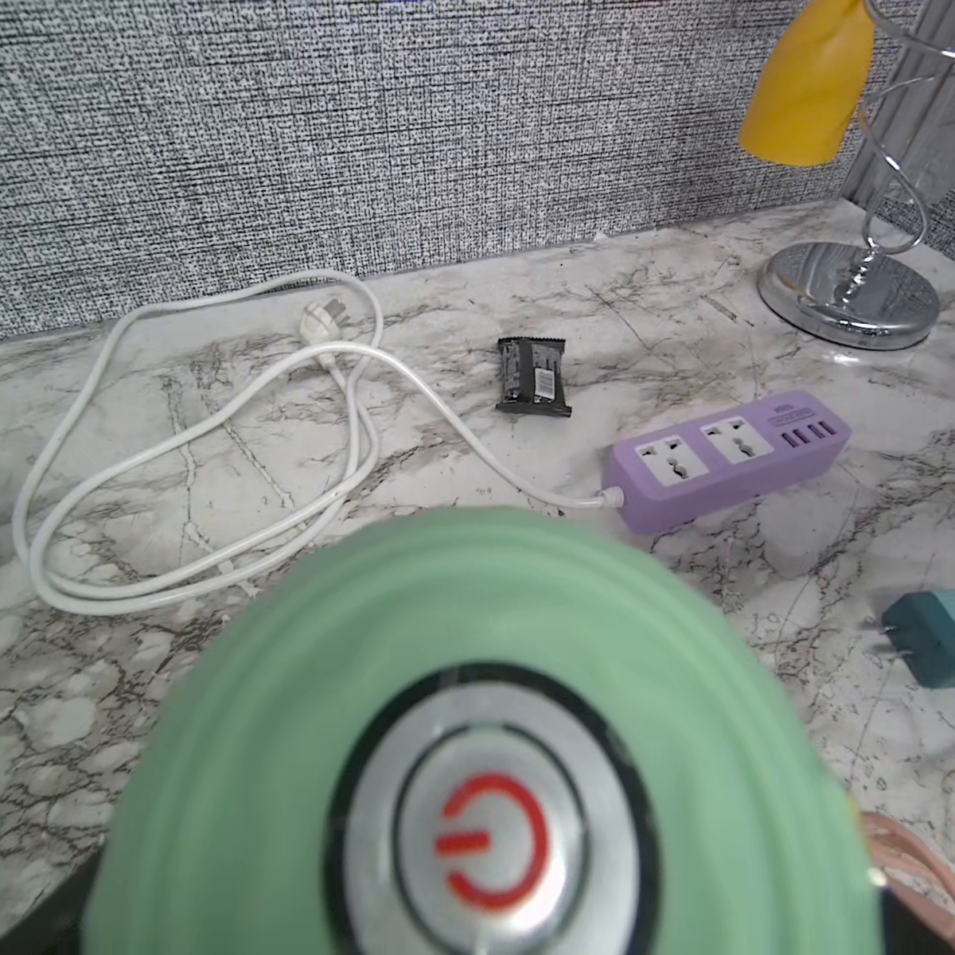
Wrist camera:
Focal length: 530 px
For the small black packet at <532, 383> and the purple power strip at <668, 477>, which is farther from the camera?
small black packet
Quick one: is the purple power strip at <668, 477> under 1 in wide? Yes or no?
no
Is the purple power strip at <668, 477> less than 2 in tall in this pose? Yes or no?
yes
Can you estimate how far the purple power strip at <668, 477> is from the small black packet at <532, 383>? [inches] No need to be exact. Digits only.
5
